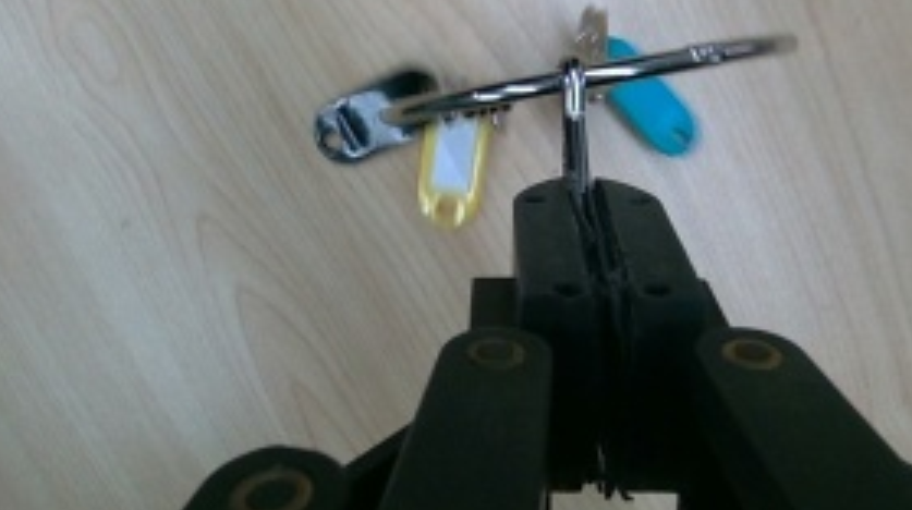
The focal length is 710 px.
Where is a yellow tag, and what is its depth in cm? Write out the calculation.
Pixel: (456, 135)
Edge pixels: (422, 166), (480, 175)
Size in pixels = sqrt((480 - 422)^2 + (175 - 166)^2) = 59 px
Physical size: about 2.0 cm
Distance = focal length * physical size / size in pixels = 710 * 2.0 / 59 = 24.1 cm
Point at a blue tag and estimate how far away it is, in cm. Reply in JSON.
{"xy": [652, 109], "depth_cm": 23.8}
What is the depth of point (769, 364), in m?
0.070
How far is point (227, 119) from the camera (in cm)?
24.0
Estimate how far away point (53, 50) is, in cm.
23.5
